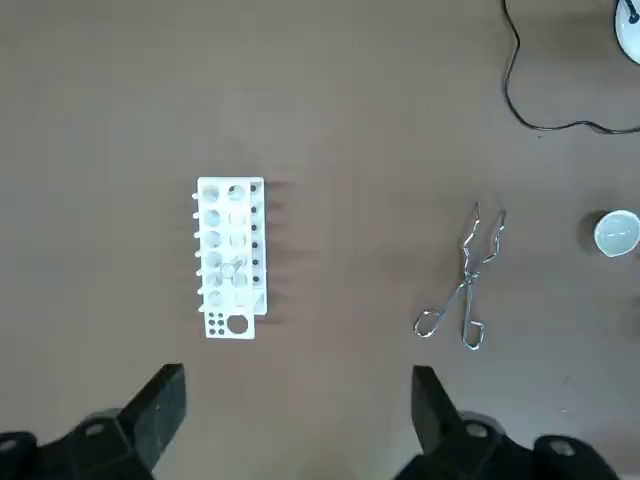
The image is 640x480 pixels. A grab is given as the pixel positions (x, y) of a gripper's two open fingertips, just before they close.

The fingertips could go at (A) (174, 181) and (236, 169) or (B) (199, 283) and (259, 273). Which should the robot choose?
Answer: B

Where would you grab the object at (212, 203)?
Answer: [[199, 259], [258, 257]]

